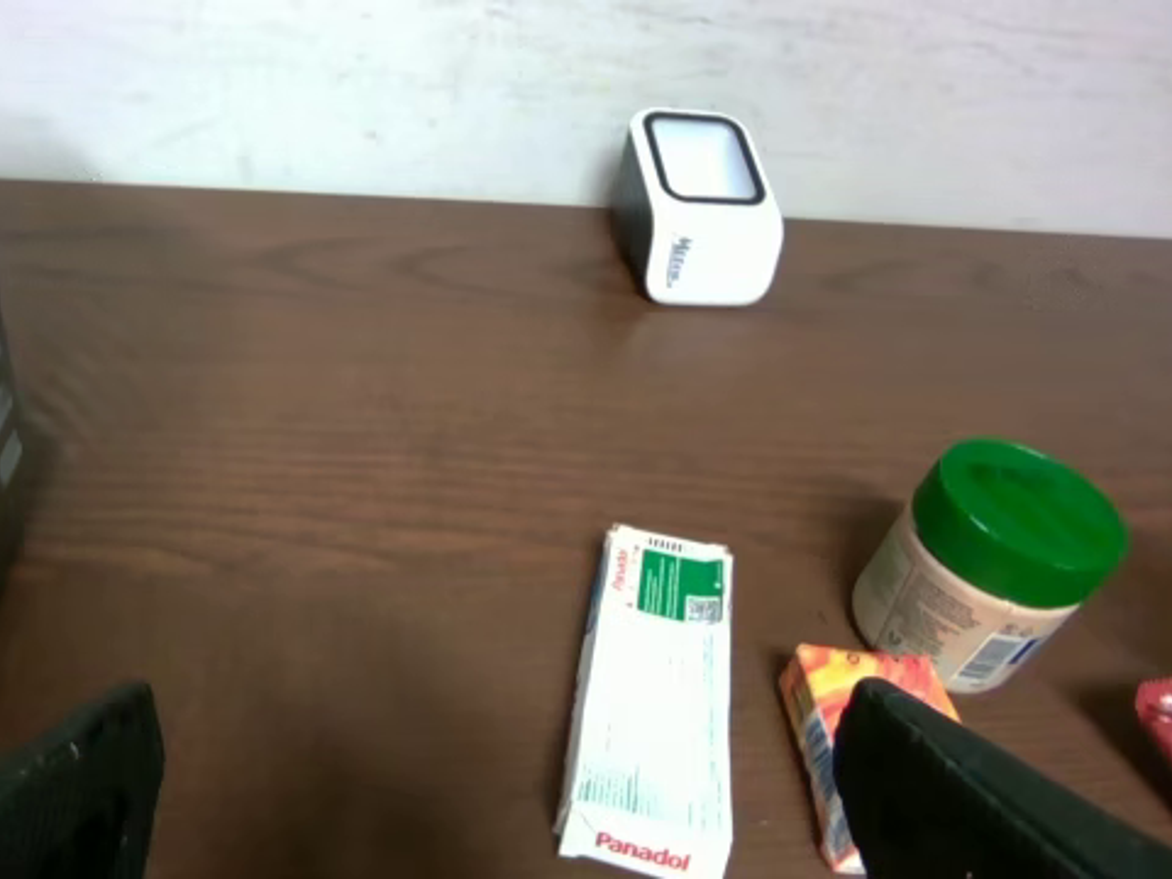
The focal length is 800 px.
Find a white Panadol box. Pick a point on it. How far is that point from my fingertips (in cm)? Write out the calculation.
Where the fingertips would meet: pixel (490, 722), depth ≈ 9.5 cm
White Panadol box: pixel (648, 777), depth ≈ 25.6 cm
Ahead = object depth − fingertip depth = 25.6 − 9.5 = 16.1 cm
Right of the fingertips ≈ 4.9 cm
Down from the fingertips ≈ 7.5 cm
Distance = √(ahead² + right² + down²) = √(16.1² + 4.9² + 7.5²) = 18.4 cm
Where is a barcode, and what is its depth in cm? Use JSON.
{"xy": [999, 645], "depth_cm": 28.8}
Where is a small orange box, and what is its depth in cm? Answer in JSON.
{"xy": [826, 670], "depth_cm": 28.7}
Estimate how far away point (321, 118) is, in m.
0.560
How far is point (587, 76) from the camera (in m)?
0.562
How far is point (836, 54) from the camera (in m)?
0.573
